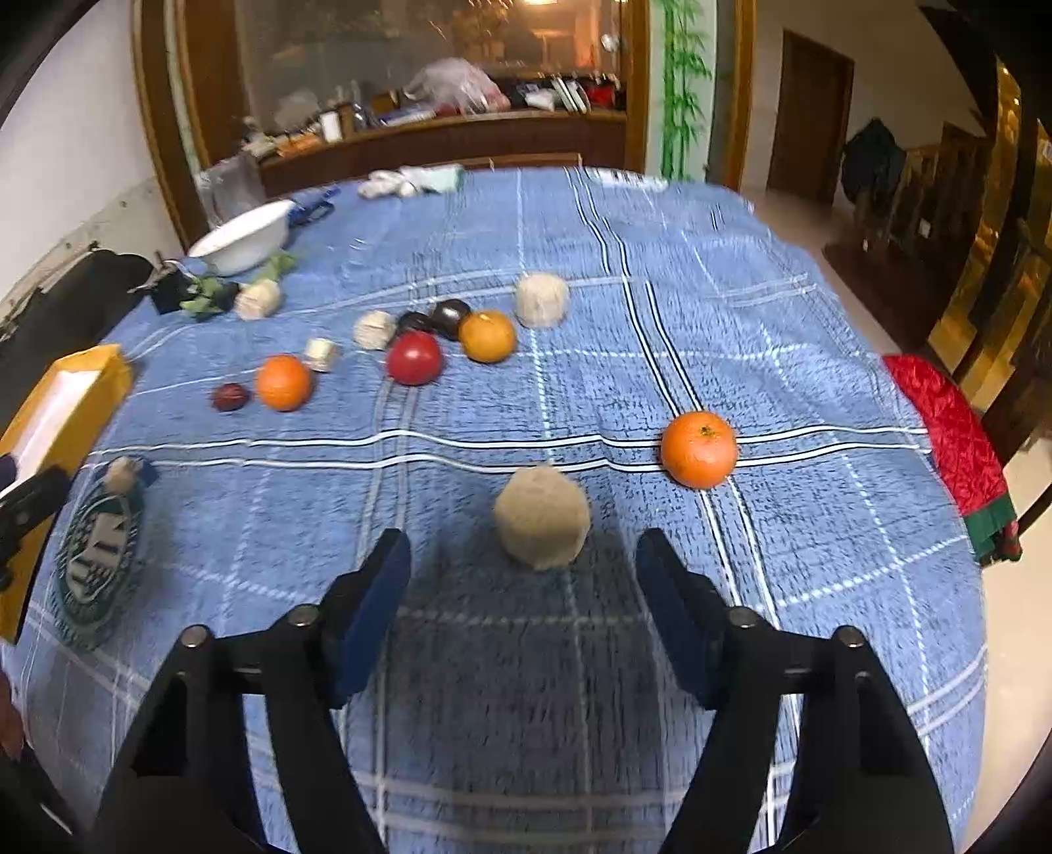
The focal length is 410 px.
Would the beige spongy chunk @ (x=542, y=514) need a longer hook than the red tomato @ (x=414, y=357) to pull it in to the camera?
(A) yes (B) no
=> B
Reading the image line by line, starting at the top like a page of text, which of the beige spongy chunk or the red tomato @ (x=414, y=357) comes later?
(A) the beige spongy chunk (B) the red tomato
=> A
